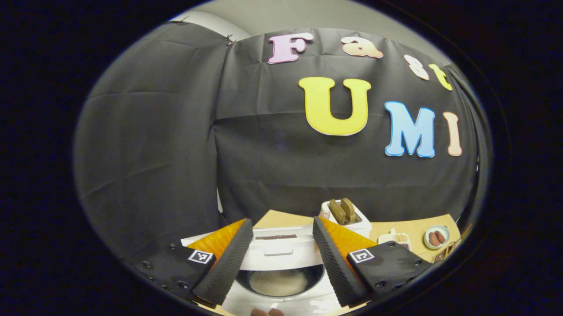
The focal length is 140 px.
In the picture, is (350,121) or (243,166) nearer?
(350,121)

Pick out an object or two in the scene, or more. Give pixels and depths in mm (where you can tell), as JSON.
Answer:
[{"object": "white toaster", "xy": [352, 221], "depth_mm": 404}, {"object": "small dish", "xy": [435, 237]}, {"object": "pot", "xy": [279, 281]}]

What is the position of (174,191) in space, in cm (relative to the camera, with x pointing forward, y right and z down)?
(58.2, -58.7, 19.5)

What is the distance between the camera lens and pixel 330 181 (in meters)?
0.691

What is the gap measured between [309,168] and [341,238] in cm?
62.0

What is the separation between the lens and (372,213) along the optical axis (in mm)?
655

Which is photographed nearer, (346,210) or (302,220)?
(346,210)

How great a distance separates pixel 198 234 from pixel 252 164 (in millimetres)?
664

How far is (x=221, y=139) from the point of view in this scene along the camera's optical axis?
83.2cm

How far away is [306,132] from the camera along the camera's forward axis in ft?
2.248

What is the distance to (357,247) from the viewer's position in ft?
0.247

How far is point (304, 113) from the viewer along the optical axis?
0.673m

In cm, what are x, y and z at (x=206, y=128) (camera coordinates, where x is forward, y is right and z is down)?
(77.2, -47.2, -22.7)

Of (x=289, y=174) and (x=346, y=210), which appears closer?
(x=346, y=210)

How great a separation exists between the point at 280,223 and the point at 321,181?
1.097ft

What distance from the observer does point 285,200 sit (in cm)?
77.9

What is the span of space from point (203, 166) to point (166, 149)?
0.278 meters

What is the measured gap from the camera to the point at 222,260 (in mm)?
64
